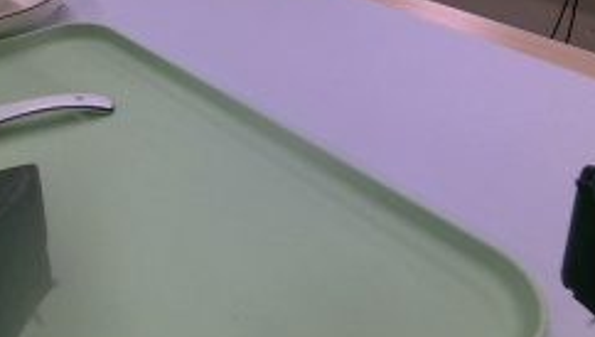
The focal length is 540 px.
Question: Is point (153, 325) in front of point (197, 234), as seen from the camera?
(A) No (B) Yes
Answer: (B)

Question: Which one is closer to the lens, point (404, 301) or point (210, 11), in this image?
(A) point (404, 301) (B) point (210, 11)
Answer: (A)

Question: What's the z-distance of point (456, 116) from the camera?
(A) 9 centimetres (B) 34 centimetres (C) 18 centimetres
Answer: (B)

Question: Next, the distance between point (197, 234) and point (456, 116).
(A) 6 centimetres (B) 19 centimetres (C) 11 centimetres
Answer: (B)

Question: So which is further, point (571, 188) or point (261, 286)?
(A) point (571, 188) (B) point (261, 286)
Answer: (A)

